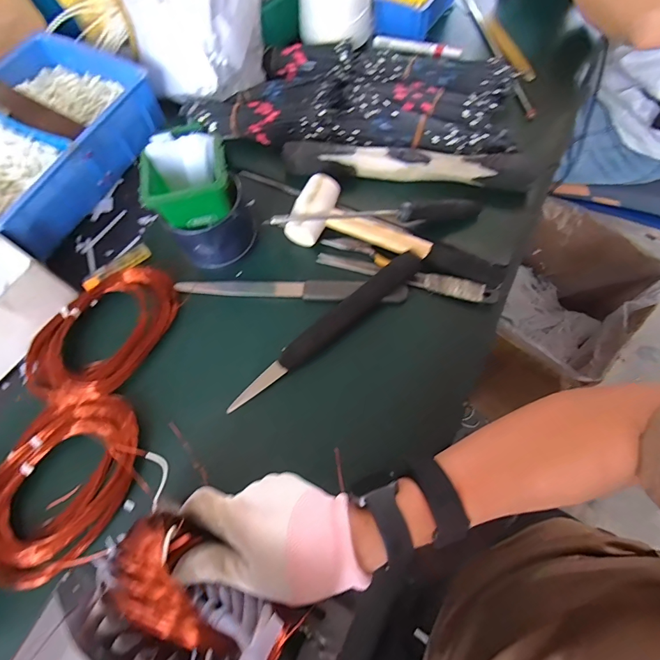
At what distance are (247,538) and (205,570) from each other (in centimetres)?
4.1

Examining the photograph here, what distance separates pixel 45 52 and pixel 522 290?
1.070 m

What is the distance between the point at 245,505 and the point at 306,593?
0.227ft

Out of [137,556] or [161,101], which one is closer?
[137,556]

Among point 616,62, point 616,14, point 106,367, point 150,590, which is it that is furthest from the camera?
point 616,62

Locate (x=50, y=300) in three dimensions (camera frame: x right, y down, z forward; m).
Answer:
(-0.329, -0.034, 0.446)

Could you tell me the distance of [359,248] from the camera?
1.532 ft

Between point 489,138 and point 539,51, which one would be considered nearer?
point 489,138

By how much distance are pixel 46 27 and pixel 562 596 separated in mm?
973

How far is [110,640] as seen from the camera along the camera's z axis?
0.190m

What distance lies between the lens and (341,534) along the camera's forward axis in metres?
0.259

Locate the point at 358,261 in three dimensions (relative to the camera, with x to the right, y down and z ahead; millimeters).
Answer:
(35, -84, 466)

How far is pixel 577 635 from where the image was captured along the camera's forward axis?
270 millimetres

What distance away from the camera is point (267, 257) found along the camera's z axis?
48.6 centimetres

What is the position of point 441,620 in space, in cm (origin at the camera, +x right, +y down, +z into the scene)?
(12.2, 31.8, 41.5)

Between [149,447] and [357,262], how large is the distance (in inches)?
12.16

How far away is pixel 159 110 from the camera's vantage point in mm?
567

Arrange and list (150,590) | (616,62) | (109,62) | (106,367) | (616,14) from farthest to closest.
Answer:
(616,62), (109,62), (616,14), (106,367), (150,590)

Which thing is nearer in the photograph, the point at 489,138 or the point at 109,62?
the point at 489,138

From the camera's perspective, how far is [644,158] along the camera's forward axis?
77.3cm

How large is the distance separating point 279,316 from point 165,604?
29.9 centimetres

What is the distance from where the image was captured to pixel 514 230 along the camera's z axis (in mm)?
474

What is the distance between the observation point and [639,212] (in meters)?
0.848
